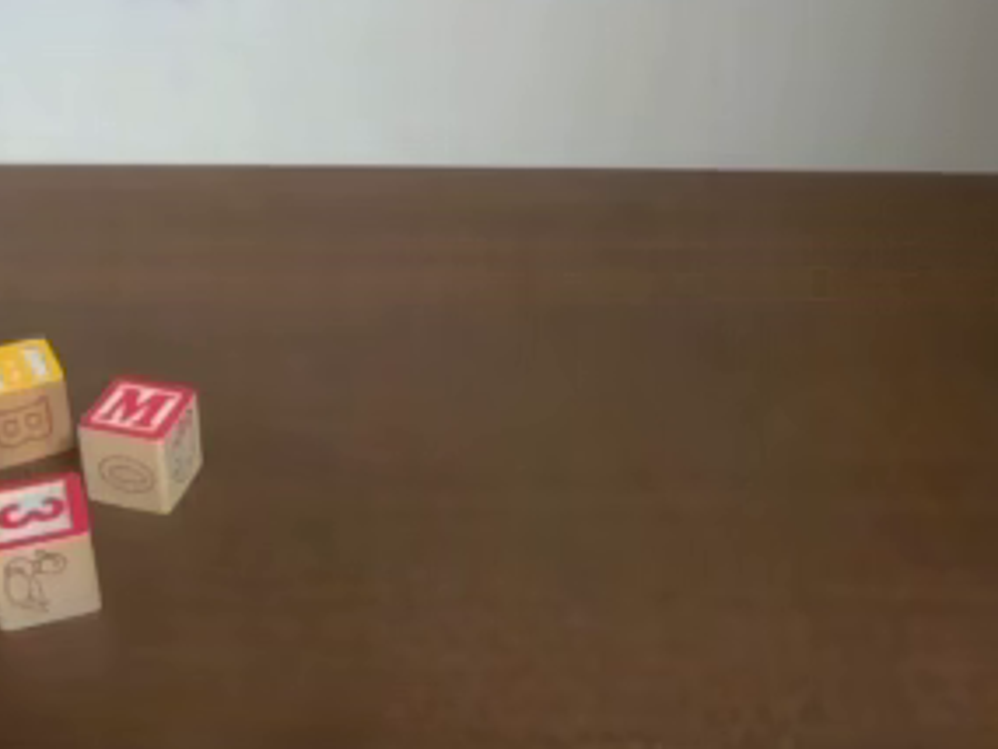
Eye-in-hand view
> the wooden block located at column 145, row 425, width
Maybe 3.7 centimeters.
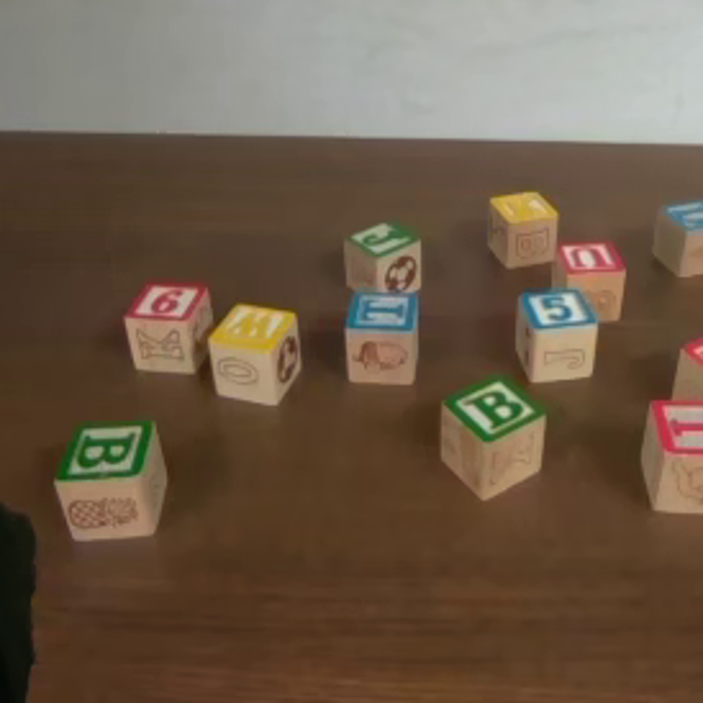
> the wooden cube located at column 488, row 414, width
Maybe 4.5 centimeters.
